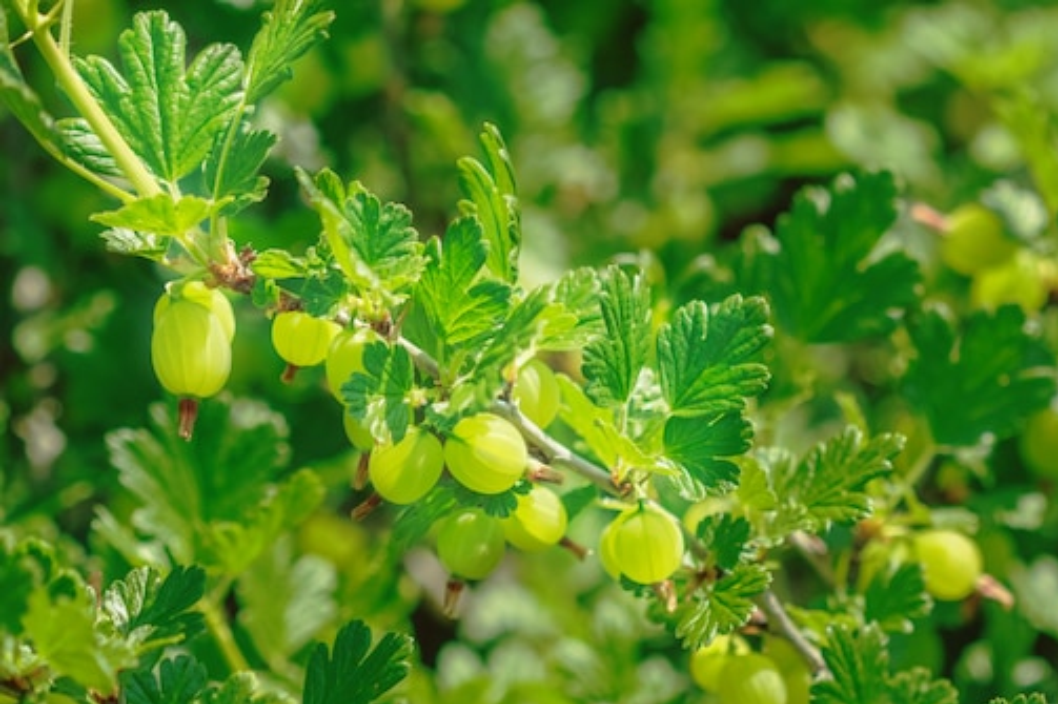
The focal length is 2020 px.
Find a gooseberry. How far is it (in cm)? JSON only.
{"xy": [642, 545], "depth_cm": 34.9}
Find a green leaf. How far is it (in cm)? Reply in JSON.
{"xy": [167, 93], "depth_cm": 34.4}
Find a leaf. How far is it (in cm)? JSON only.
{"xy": [833, 263], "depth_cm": 43.9}
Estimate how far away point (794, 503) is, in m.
0.368
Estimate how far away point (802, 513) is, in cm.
36.5
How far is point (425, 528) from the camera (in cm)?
35.5
